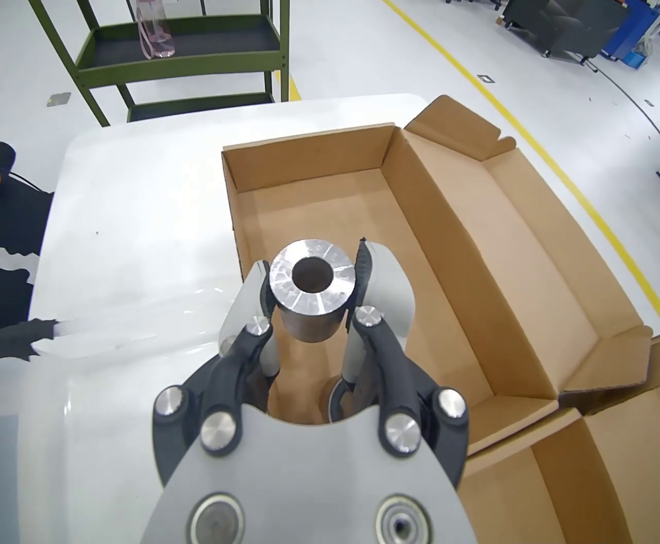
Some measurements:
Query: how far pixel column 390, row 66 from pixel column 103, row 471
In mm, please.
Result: 2133
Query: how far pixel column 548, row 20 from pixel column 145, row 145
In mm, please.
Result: 3260
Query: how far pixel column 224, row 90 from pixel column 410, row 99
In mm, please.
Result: 1342
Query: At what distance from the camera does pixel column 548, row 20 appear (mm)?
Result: 1802
